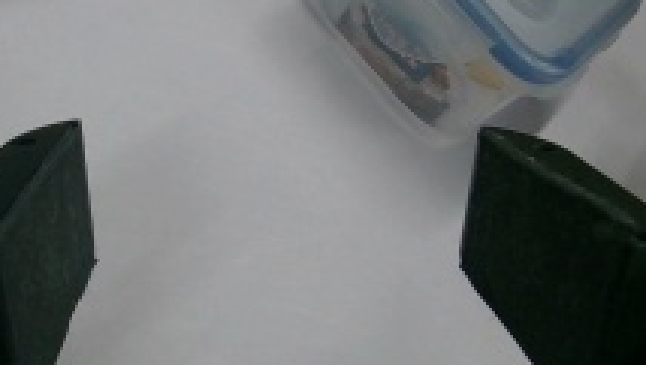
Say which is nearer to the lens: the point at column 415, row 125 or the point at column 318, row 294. The point at column 318, row 294
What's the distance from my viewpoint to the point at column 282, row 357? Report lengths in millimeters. 164mm
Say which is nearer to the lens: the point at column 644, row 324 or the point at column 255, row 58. The point at column 644, row 324
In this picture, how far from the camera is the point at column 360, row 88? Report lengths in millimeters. 237mm
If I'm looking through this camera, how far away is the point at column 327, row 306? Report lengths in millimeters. 180mm
